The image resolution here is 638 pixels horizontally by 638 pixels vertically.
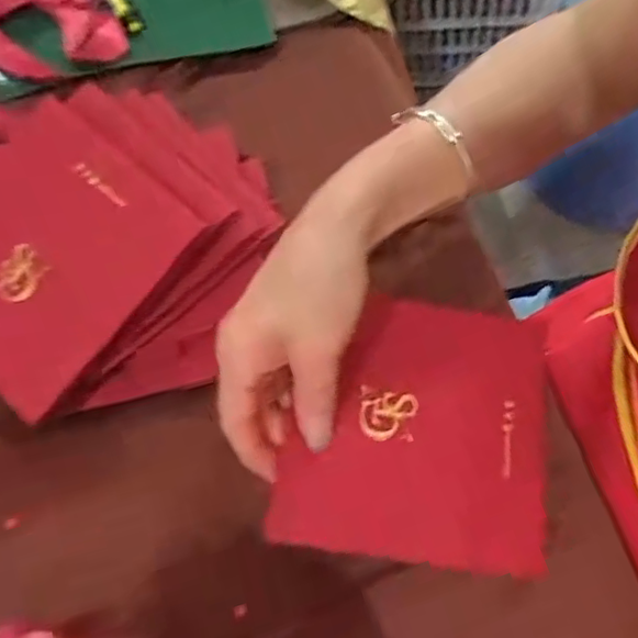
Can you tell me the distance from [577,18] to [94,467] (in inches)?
14.01

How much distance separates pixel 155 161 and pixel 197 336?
10.6 centimetres

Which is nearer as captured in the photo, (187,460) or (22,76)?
(187,460)

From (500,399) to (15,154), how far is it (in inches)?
12.32

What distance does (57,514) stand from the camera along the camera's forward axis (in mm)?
373

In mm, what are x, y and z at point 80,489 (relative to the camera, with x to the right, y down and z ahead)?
(-130, 94, 377)

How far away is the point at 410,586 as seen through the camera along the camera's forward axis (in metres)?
0.328

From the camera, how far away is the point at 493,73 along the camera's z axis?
0.330 metres

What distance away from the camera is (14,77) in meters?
0.489

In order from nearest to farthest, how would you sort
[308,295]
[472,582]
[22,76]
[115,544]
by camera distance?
[308,295] < [472,582] < [115,544] < [22,76]

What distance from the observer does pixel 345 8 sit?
49.0 centimetres

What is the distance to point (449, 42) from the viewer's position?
3.341 ft

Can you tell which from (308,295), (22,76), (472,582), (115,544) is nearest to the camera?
(308,295)

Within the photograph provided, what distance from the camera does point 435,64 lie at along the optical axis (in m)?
1.059

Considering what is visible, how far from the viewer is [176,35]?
1.619ft

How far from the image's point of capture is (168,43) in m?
0.487

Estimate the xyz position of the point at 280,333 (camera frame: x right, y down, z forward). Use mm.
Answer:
(-16, 7, 295)

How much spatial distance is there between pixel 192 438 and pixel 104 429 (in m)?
0.049

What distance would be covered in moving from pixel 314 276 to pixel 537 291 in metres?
0.313

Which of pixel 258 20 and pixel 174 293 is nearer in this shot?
pixel 174 293

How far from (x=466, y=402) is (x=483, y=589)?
9.5 centimetres

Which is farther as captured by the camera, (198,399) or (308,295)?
(198,399)

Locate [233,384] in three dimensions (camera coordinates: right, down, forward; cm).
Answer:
(-3.8, 3.0, 30.1)
